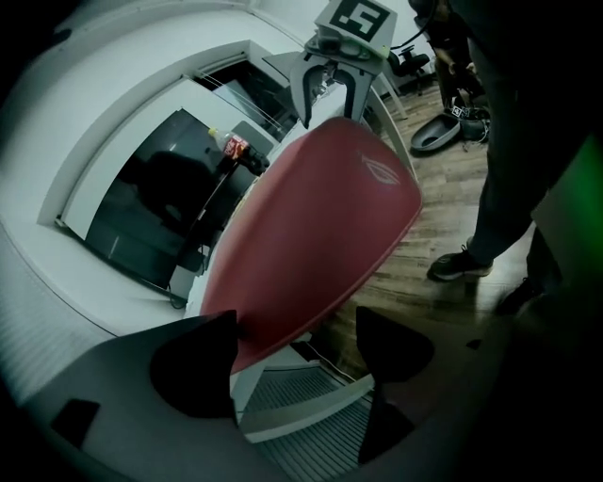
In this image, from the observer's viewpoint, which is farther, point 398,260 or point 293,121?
point 293,121

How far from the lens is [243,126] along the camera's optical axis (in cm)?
64.2

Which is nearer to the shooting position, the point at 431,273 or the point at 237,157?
the point at 237,157

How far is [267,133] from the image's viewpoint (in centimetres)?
97.6

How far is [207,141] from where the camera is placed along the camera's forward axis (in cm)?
44.3

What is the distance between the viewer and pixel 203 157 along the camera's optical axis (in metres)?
0.446

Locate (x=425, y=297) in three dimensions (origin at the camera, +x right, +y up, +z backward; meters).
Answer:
(0.602, -0.275, -0.528)

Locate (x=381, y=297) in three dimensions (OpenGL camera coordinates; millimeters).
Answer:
(452, -315, -705)

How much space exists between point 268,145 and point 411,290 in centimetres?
113.1

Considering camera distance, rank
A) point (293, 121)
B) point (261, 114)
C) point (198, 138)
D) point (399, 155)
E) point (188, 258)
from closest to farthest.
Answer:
point (198, 138) < point (188, 258) < point (399, 155) < point (261, 114) < point (293, 121)

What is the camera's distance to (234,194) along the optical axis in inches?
25.29

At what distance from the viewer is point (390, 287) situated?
0.689 meters

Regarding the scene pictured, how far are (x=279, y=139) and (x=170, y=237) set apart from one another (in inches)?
45.43

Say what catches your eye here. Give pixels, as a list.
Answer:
- pale logo [382,170]

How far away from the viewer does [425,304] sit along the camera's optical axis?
514 mm

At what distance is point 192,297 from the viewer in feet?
1.428

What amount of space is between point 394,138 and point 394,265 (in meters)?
0.690

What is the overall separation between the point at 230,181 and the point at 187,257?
0.404 meters
